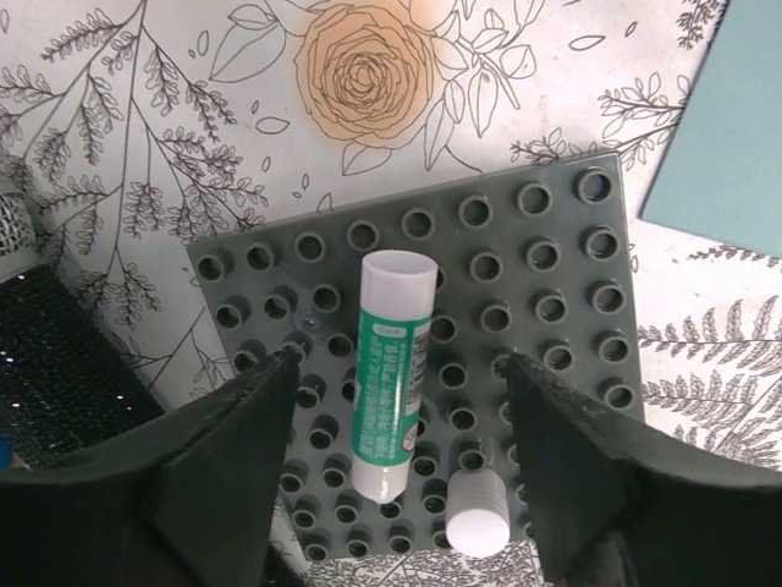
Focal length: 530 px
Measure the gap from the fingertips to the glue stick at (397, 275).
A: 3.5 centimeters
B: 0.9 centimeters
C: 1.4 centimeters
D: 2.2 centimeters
A
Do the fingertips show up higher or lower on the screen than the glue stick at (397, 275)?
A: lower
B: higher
A
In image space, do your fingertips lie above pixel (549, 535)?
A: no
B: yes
B
